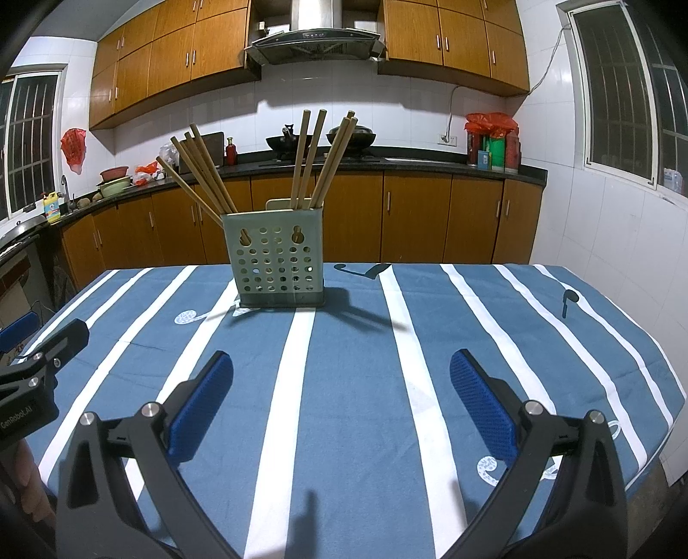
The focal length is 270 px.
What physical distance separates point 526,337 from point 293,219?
35.6 centimetres

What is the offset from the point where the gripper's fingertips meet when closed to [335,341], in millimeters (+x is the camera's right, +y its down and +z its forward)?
(-10, 37, 185)

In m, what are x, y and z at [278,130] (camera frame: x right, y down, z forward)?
(-0.489, -1.140, 1.744)

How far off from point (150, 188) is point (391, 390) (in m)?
1.892

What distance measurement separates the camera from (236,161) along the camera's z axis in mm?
1797

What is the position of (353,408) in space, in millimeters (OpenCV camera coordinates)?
(10, 120, 228)

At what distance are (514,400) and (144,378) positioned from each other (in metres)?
0.347

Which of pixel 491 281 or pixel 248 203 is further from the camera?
pixel 248 203

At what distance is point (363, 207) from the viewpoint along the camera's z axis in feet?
4.872

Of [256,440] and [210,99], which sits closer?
[256,440]

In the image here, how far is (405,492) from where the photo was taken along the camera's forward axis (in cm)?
15.0

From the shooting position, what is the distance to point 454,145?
5.875ft

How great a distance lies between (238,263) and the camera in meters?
0.345

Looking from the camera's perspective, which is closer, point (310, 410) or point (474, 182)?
point (310, 410)

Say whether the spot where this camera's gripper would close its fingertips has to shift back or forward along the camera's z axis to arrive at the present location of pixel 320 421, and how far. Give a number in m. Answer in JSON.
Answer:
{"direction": "forward", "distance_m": 0.085}

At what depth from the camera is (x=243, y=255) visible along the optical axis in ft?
1.112

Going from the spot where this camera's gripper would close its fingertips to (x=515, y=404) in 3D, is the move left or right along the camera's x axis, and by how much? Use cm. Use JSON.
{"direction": "right", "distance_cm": 5.5}

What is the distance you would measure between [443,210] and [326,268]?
4.120 feet

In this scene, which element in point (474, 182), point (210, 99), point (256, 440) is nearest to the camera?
point (256, 440)

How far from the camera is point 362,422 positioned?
0.697ft

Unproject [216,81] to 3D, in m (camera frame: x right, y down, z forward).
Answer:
(-0.925, -1.457, 1.363)

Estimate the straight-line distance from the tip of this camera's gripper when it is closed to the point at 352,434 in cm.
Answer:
12.1

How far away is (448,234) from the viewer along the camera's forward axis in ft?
5.124

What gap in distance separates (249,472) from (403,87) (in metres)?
2.233

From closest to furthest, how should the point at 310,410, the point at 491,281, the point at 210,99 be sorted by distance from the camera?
the point at 310,410
the point at 491,281
the point at 210,99

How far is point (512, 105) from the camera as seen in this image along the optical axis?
4.833ft

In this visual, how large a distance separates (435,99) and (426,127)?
265mm
